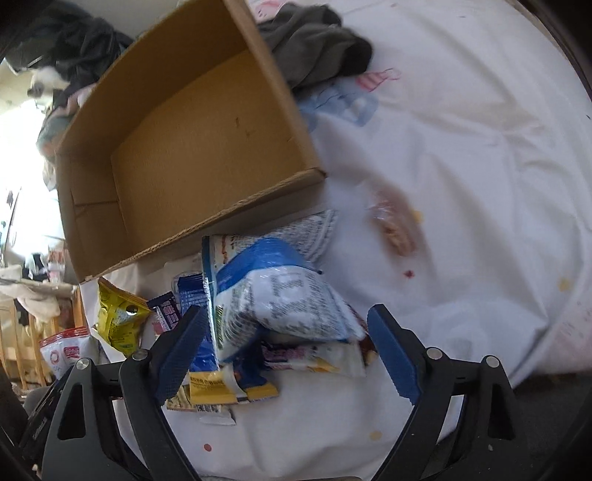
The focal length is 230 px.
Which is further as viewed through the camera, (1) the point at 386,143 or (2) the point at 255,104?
(2) the point at 255,104

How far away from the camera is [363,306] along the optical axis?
149mm

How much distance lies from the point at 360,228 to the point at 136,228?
0.884 ft

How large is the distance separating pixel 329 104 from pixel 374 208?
0.123 m

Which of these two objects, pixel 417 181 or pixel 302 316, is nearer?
pixel 302 316

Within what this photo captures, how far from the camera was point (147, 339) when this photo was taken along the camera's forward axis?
22.5 cm

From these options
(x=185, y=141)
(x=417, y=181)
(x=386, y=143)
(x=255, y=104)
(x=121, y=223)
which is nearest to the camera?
(x=417, y=181)

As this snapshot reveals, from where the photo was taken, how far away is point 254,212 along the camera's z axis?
7.64 inches

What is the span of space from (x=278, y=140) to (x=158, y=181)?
0.149 meters

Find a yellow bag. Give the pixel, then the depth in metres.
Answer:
(118, 318), 0.206 metres

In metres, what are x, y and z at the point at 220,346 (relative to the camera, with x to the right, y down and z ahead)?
(-0.042, 0.063, 0.130)

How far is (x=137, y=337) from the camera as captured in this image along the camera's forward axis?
22.7 cm

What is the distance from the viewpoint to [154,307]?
7.37 inches

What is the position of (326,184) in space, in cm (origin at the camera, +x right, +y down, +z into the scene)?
(3.2, -5.0, 17.6)

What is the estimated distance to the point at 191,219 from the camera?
221 millimetres

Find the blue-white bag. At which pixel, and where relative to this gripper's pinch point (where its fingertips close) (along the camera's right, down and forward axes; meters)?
(281, 292), offset (-0.004, -0.013, -0.013)

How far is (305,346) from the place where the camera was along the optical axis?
0.504ft

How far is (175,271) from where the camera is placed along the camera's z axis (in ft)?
0.718

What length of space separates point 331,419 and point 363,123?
0.247 m
